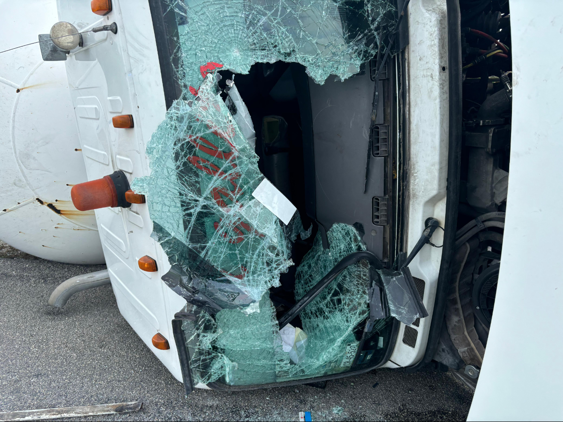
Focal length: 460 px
[request] Verify: width of the cracked glass shard at pixel (211, 198) > 1 meter? Write 1 for yes and 0 for no.
[reply] 0
[request] gripper aperture needed for the white paper at pixel (275, 201) (metres)?
[reply] 0.11 meters
[request] Could you estimate how far the cracked glass shard at pixel (211, 198) is from the camera (metres)?
[reply] 2.50 meters
[request] How much length does the white paper at pixel (275, 201) have (metres)?
[reply] 0.25 meters
